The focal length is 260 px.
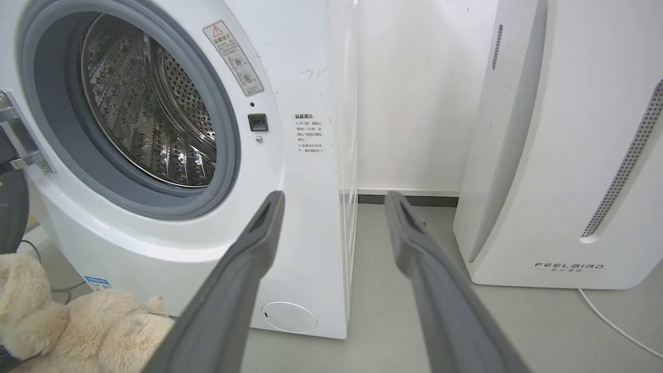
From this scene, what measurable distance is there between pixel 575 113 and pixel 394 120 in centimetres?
45.8

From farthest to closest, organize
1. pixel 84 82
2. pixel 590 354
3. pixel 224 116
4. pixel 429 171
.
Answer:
pixel 429 171 → pixel 590 354 → pixel 84 82 → pixel 224 116

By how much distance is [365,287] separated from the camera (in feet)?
2.18

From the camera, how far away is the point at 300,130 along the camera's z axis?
291 mm

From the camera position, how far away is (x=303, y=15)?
0.23 m

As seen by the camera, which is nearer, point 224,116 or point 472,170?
point 224,116

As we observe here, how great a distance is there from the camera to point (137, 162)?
1.667 ft

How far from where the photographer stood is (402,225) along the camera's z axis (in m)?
0.09

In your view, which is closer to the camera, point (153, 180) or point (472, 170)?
point (153, 180)

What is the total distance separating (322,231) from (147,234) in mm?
348

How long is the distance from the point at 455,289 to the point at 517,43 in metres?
0.51

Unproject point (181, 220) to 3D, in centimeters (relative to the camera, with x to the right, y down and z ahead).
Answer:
(-25.7, 6.3, 43.6)

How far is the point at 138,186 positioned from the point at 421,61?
729 mm

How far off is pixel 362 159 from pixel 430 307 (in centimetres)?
82.6

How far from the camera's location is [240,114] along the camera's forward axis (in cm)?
31.5

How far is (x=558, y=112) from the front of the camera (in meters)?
0.38

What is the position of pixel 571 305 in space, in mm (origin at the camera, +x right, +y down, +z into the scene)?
(562, 282, 562)

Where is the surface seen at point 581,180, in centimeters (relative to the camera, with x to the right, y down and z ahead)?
(43.9, -0.7, 42.6)

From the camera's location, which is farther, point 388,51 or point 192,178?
point 388,51

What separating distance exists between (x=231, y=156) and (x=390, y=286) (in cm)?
52.2

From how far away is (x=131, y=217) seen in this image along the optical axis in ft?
1.48

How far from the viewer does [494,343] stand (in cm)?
5.4

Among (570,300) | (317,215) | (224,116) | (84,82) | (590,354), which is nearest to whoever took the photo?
(224,116)
